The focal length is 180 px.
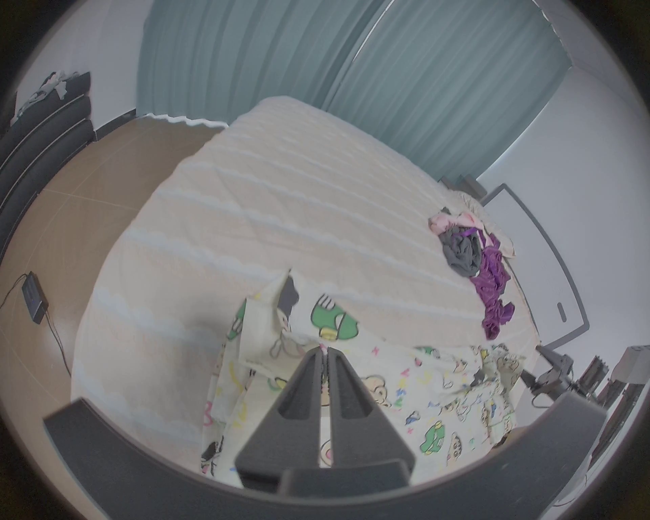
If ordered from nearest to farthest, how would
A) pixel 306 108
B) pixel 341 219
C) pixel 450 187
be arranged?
1. pixel 341 219
2. pixel 306 108
3. pixel 450 187

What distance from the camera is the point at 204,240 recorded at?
6.56 inches

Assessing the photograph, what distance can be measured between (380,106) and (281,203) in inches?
54.62

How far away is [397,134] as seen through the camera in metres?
1.185

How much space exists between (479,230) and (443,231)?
0.498 feet

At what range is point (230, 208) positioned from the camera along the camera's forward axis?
0.203m

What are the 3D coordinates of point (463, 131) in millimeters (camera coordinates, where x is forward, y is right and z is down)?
(1072, 1232, -1145)

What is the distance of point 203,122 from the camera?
103.1cm

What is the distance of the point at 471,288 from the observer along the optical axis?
1.332ft

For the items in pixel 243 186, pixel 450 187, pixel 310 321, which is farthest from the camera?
pixel 450 187

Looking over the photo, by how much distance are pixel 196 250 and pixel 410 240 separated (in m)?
0.382

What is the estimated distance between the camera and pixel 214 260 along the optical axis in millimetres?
161

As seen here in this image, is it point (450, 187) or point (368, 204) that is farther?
point (450, 187)

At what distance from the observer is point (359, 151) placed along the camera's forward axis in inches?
22.85

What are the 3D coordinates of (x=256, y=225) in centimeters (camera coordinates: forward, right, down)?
(20.7, -8.4, -4.2)

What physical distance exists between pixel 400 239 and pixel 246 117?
53.7 centimetres

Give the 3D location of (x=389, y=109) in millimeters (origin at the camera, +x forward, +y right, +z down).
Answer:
(1019, 488, -1136)

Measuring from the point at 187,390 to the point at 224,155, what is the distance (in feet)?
1.101

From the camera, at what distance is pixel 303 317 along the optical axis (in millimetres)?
147

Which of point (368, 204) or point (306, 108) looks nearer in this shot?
point (368, 204)

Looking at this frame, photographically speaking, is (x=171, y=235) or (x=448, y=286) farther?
(x=448, y=286)

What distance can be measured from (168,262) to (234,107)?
1.562m

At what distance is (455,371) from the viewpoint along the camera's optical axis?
173 mm
